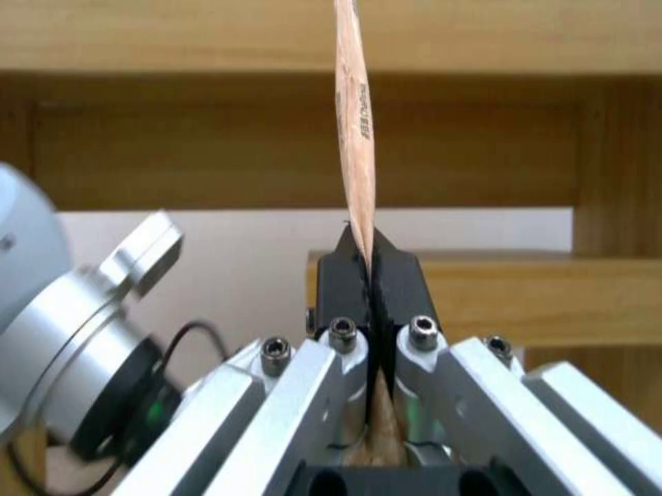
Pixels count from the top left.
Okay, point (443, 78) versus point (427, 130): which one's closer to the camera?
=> Point (443, 78)
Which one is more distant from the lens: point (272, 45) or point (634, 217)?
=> Point (634, 217)
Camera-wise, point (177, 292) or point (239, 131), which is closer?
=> Point (239, 131)
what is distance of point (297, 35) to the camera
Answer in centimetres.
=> 41.4 centimeters
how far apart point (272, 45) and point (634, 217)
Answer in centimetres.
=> 74.8 centimeters
